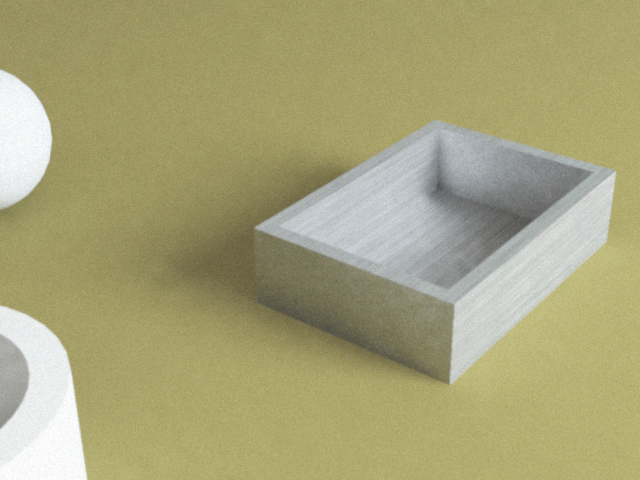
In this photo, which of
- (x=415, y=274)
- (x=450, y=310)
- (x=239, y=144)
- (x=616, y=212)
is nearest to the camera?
(x=450, y=310)

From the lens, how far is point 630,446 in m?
0.363

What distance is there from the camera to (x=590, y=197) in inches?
17.67

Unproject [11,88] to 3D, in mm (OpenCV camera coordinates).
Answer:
(-134, -66, 482)

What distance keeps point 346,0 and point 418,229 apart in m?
0.338

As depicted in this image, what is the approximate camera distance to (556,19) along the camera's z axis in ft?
2.428

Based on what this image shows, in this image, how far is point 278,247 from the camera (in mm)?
419

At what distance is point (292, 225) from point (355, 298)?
4.5 cm

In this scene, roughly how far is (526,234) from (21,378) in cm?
19.2

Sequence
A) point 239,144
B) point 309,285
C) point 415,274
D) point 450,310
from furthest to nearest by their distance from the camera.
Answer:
point 239,144 > point 415,274 > point 309,285 > point 450,310

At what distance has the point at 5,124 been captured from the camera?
1.548ft

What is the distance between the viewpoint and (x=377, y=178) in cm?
47.2

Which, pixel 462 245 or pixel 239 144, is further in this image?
pixel 239 144

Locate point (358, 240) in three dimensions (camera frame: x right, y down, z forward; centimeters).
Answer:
(1.7, 0.0, 47.5)

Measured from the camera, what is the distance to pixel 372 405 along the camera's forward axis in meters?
0.383

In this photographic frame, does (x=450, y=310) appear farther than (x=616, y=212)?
No

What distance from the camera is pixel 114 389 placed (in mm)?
392

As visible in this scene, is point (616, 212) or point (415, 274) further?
point (616, 212)

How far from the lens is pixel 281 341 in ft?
1.367

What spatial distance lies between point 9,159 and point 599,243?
0.255m

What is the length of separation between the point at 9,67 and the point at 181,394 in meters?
0.351

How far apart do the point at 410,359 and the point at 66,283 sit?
149 mm

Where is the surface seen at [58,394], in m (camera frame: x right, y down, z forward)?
(-0.073, 0.043, 0.311)
